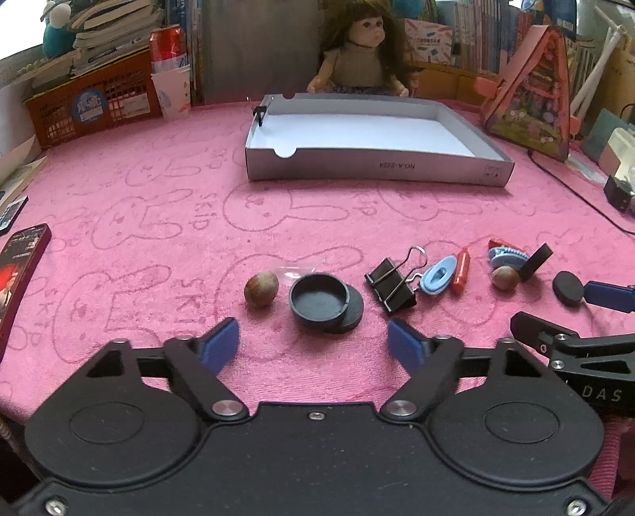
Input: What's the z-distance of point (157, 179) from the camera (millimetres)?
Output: approx. 297 millimetres
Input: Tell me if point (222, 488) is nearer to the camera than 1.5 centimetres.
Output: no
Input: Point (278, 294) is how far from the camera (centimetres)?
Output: approx. 18.8 centimetres
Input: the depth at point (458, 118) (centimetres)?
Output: approx. 39.5 centimetres
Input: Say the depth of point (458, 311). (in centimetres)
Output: approx. 17.9 centimetres
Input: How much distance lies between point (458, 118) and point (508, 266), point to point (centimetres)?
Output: approx. 31.2 centimetres
